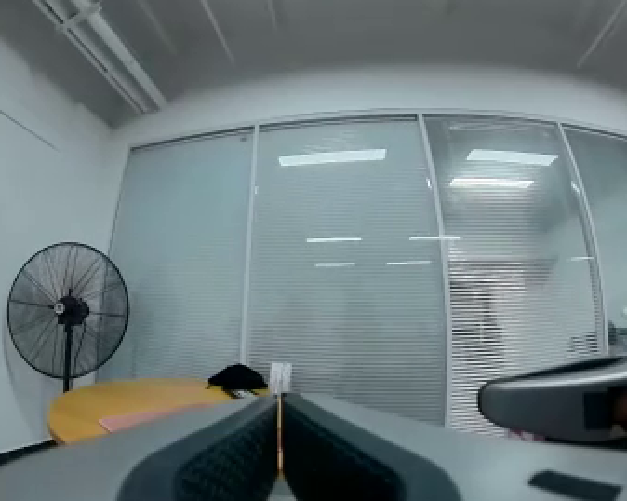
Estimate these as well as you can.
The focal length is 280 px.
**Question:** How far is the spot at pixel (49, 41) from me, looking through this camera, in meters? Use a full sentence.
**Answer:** As far as I can tell, the spot at pixel (49, 41) is 1.14 m from the camera.

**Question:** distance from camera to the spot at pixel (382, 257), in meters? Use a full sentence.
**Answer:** The spot at pixel (382, 257) appears at a camera distance of 1.48 m.

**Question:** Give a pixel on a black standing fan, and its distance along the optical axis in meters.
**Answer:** (67, 313), 1.13 m

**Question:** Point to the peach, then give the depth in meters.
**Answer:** I don't see the peach anywhere in the frame.

